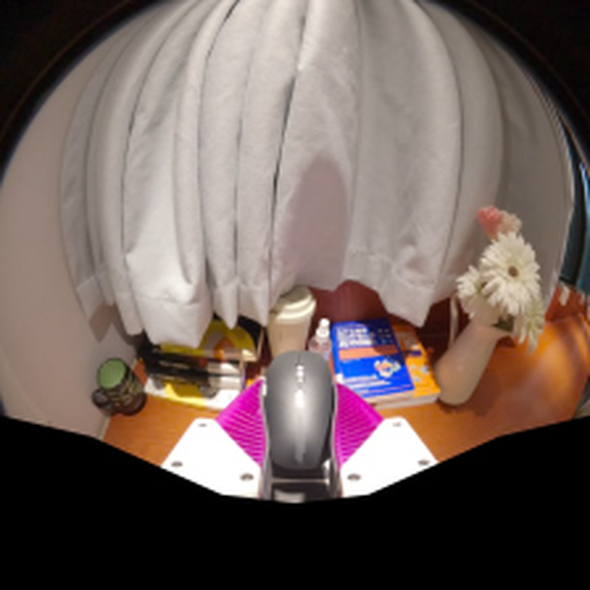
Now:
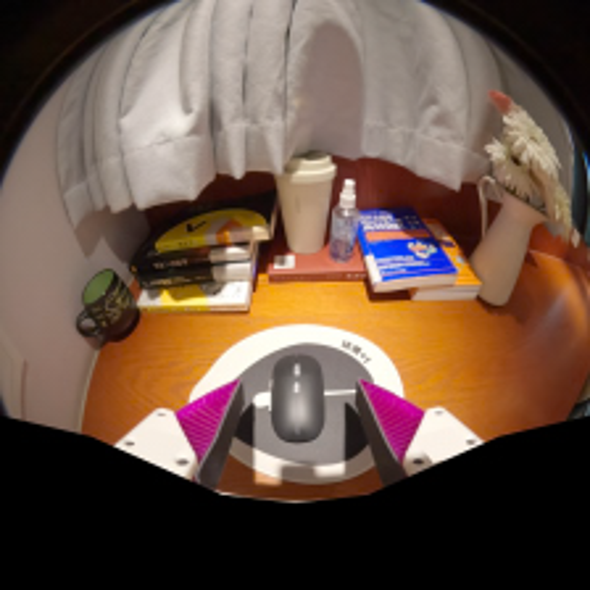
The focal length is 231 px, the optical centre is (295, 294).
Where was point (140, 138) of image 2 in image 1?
[148, 287]
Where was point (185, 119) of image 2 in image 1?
[186, 287]
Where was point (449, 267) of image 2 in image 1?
[408, 385]
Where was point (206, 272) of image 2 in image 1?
[204, 379]
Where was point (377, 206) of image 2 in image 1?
[355, 318]
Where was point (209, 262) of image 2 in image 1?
[206, 372]
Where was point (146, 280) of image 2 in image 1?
[151, 371]
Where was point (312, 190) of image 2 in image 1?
[292, 328]
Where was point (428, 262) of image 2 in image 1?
[389, 381]
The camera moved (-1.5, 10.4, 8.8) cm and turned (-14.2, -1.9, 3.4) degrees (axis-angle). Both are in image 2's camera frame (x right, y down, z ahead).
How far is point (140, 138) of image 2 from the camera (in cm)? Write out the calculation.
In image 1: (148, 287)
Lens distortion: too large to triangulate
Depth ≈ 15.2 cm
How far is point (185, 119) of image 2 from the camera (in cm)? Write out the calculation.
In image 1: (186, 287)
Lens distortion: too large to triangulate
Depth ≈ 15.0 cm
